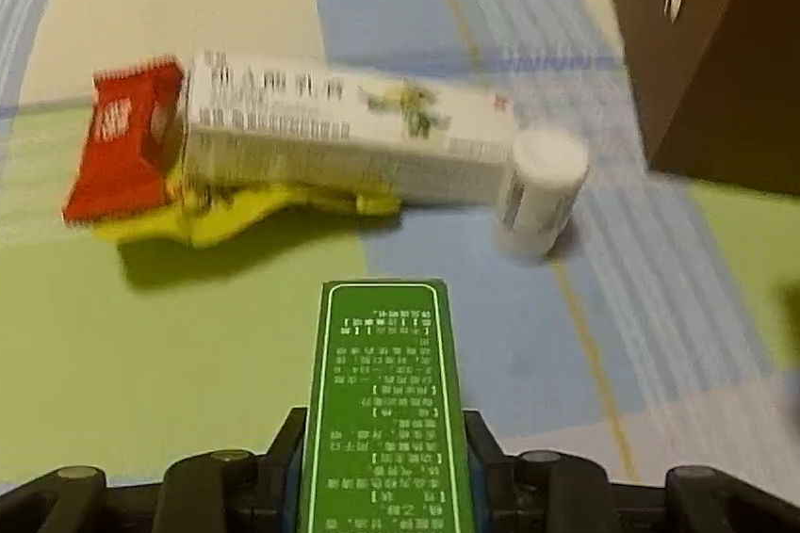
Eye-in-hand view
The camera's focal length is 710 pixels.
Which side of the frame should the arm head for if it wants to avoid the red packet seen at <124, 146>: right or left?
Right.
For a grab at the centre of this view, which way would the grab be too far relative to the yellow wrapper seen at <229, 215>, right or left?
Right.
Which way should the camera pan to bring the small white bottle seen at <540, 186> to the middle of the frame: left or right?
Right.
To start with the leftmost of the two items in the image, which should the arm pick up, the small white bottle seen at <540, 186> or the red packet seen at <124, 146>?
The red packet.
